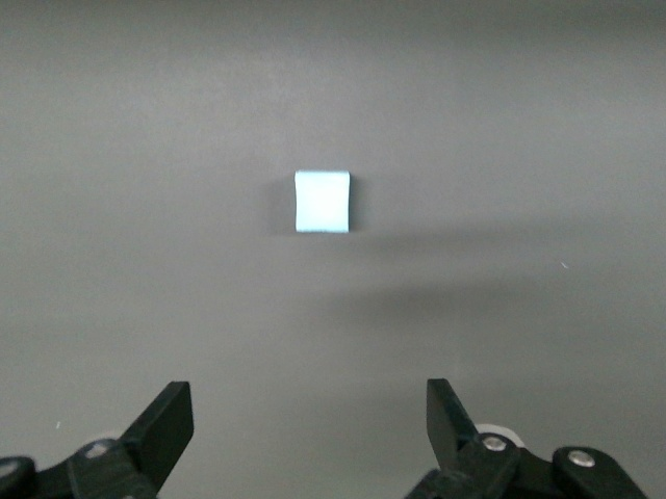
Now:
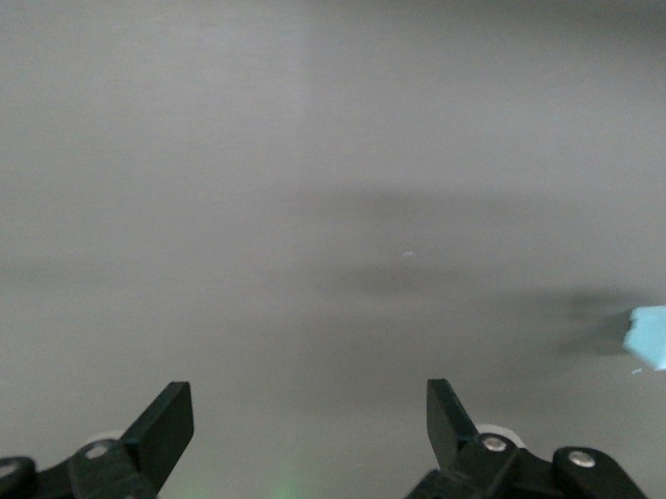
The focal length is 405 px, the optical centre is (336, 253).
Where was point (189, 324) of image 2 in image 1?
[357, 357]
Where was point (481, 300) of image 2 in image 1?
[648, 307]
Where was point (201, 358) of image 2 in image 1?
[368, 389]
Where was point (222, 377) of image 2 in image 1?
[388, 408]
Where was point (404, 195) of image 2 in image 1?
[559, 210]
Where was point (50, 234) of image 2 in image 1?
[233, 282]
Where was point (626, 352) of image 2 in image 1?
out of view
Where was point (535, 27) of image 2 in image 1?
out of view
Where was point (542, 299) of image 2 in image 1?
out of view
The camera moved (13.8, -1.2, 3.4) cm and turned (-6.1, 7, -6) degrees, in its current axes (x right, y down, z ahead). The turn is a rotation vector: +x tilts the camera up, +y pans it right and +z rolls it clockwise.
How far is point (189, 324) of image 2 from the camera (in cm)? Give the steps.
Match in image 1: (357, 357)
Lens distortion: small
With the camera's turn undone = (357, 357) rotated by (6.1, -7, 6) degrees = (299, 311)
Shift in x = 299 - 189 = 110 px
Pixels from centre = 299 - 336 = -37 px
Depth = (focal length · move right - pixels from centre · move ahead) / shift = (405 · 13.8 - (-37) · 3.4) / 110 = (5589 - (-125.8)) / 110 = 5714.8 / 110 = 52.0 cm
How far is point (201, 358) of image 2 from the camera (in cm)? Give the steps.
Match in image 1: (368, 389)
Lens distortion: small
With the camera's turn undone = (368, 389) rotated by (6.1, -7, 6) degrees = (307, 342)
Shift in x = 307 - 201 = 106 px
Pixels from centre = 307 - 336 = -29 px
Depth = (focal length · move right - pixels from centre · move ahead) / shift = (405 · 13.8 - (-29) · 3.4) / 106 = (5589 - (-98.6)) / 106 = 5687.6 / 106 = 53.7 cm
